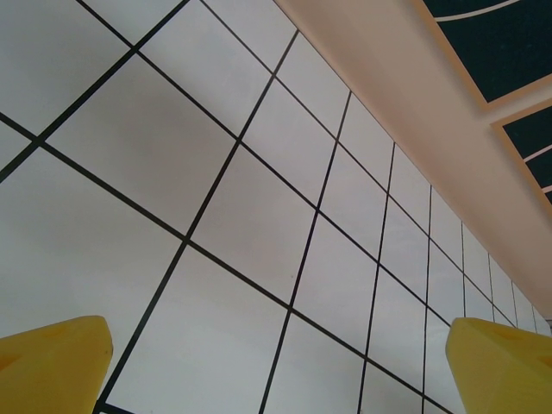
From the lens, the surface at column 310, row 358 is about 26.5 centimeters away.
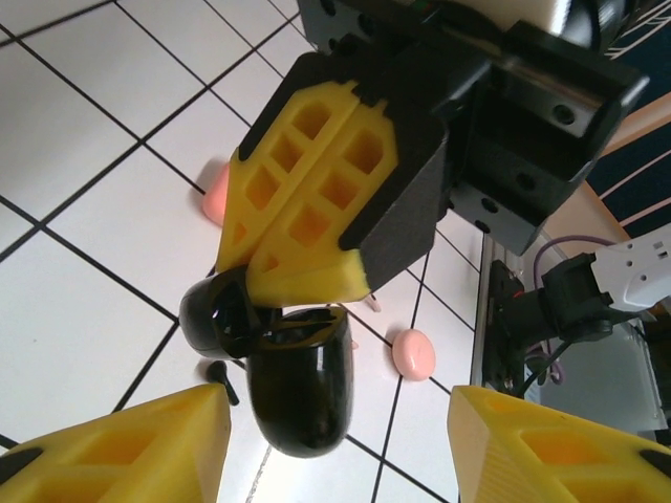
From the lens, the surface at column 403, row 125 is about 10.3 centimeters away.
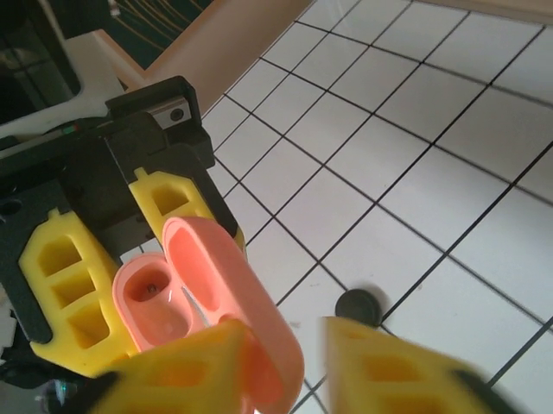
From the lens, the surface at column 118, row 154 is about 11.8 centimeters away.
